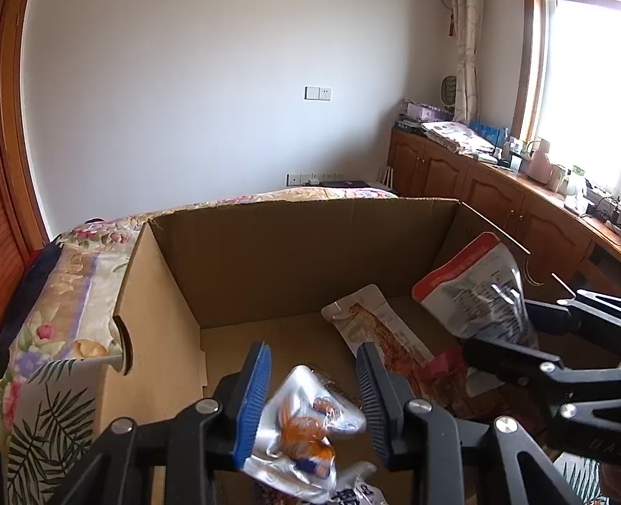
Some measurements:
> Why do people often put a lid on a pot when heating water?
A lid traps heat and steam, so the water boils faster.
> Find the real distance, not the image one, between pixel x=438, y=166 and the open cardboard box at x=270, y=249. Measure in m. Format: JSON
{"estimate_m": 1.65}
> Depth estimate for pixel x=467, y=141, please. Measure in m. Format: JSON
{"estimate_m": 1.42}
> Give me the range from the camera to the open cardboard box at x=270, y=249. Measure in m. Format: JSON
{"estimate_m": 0.25}
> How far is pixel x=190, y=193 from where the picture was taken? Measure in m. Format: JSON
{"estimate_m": 1.77}
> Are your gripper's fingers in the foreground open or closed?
Open
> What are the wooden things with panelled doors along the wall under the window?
They are a row of low wooden cabinets.
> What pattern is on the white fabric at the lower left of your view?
Dark palm-like leaves
